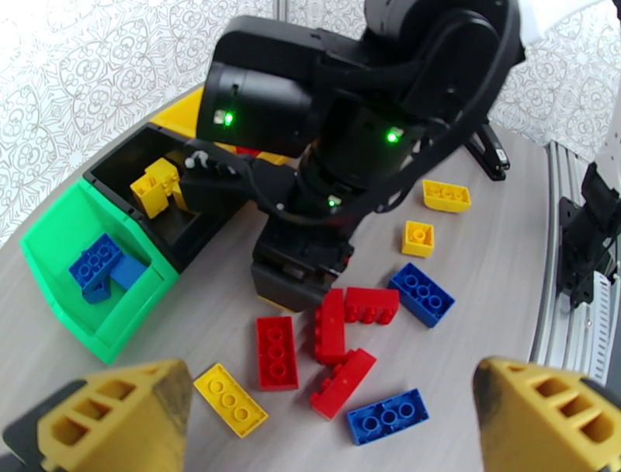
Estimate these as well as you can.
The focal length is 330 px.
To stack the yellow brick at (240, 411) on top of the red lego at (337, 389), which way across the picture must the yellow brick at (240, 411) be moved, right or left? right
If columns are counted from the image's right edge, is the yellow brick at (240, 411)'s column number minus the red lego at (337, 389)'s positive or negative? positive
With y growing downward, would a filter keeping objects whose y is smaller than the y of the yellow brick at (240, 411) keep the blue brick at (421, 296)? yes
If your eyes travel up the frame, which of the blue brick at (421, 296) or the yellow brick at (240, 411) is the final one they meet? the blue brick
